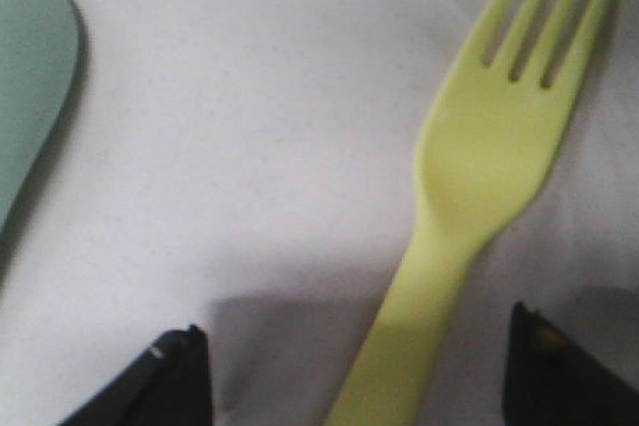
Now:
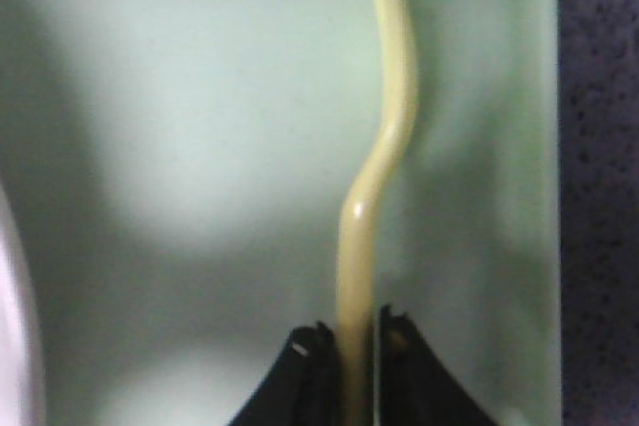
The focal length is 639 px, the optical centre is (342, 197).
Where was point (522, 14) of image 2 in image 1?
out of view
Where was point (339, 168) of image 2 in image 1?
out of view
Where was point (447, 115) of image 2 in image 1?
out of view
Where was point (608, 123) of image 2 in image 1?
out of view
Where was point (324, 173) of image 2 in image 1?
out of view
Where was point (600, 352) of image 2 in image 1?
out of view
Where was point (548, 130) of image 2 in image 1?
out of view
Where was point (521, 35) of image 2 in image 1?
out of view
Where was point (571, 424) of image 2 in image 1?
out of view
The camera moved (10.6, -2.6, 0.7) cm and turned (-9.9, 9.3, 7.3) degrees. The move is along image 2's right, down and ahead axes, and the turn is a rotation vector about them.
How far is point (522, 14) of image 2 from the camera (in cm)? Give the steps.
Same point in image 1: out of view, so can't triangulate
Depth ≈ 12.3 cm
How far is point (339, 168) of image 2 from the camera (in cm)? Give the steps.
Same point in image 1: out of view, so can't triangulate
Depth ≈ 13.0 cm
